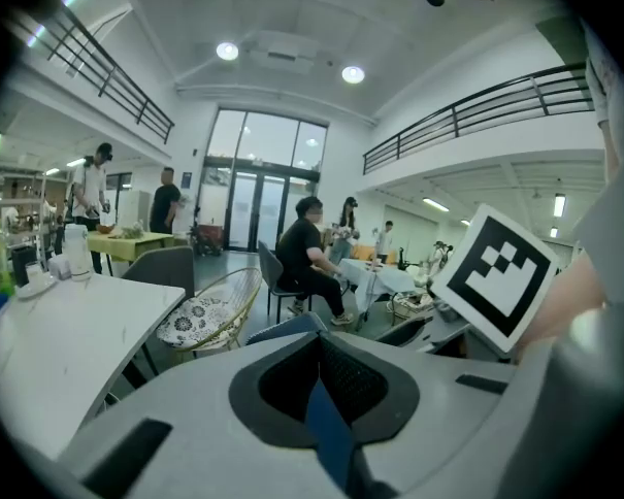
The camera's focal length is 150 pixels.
Distance of the surface at (347, 327) from the lens?
(A) 0.45 meters
(B) 1.52 meters
(C) 0.25 meters
(D) 0.83 meters
Answer:
(B) 1.52 meters
Distance of the surface at (339, 308) from the lens?
(A) 5.73 meters
(B) 2.97 meters
(C) 1.54 meters
(D) 11.03 meters
Answer:
(C) 1.54 meters
Distance of the surface at (418, 157) from the lens?
(A) 0.28 meters
(B) 0.58 meters
(C) 2.49 meters
(D) 1.20 meters
Answer:
(C) 2.49 meters
Distance of the surface at (395, 190) from the lens?
(A) 4.19 meters
(B) 2.47 meters
(C) 7.09 meters
Answer:
(A) 4.19 meters
Distance of the surface at (331, 217) from the lens?
(A) 2.11 meters
(B) 4.62 meters
Answer:
(B) 4.62 meters
Distance of the surface at (315, 192) from the lens?
(A) 3.08 meters
(B) 1.41 meters
(C) 4.55 meters
(D) 2.08 meters
Answer:
(C) 4.55 meters
Distance from the surface at (339, 308) to the surface at (273, 303)?
(A) 0.84 meters
(B) 0.22 meters
(C) 0.11 meters
(D) 0.43 meters
Answer:
(A) 0.84 meters
